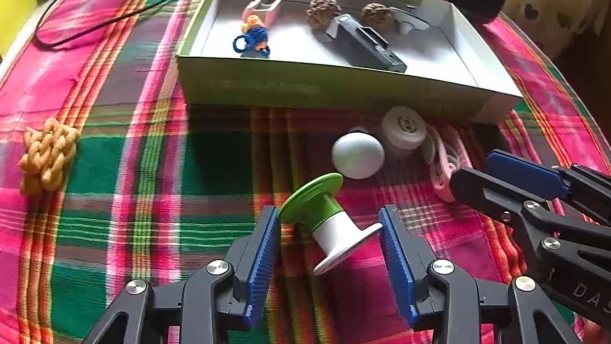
To fit around the round white cap, the fingers should spread 2.7 cm.
Between the white egg-shaped knob and the shallow green box, the nearer to the camera turns out to be the white egg-shaped knob.
